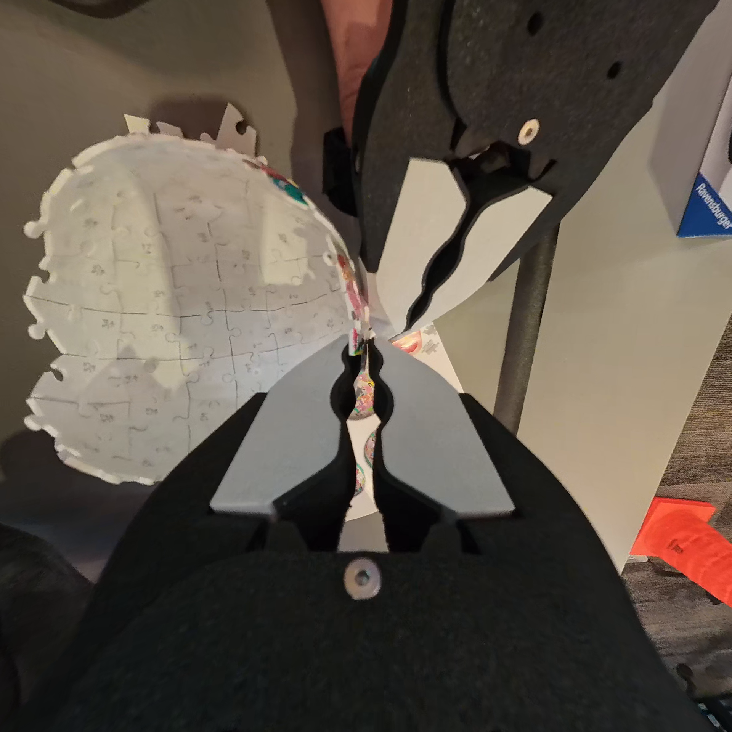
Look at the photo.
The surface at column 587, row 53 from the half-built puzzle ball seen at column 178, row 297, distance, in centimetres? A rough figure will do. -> 18 centimetres
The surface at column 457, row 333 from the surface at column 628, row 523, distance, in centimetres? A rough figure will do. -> 28 centimetres
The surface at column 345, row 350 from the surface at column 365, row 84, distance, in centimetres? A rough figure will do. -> 8 centimetres
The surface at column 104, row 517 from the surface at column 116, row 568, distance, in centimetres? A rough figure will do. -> 25 centimetres
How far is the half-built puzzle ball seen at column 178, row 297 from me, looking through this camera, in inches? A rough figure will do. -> 6 inches
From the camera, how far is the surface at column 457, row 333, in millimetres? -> 217 millimetres
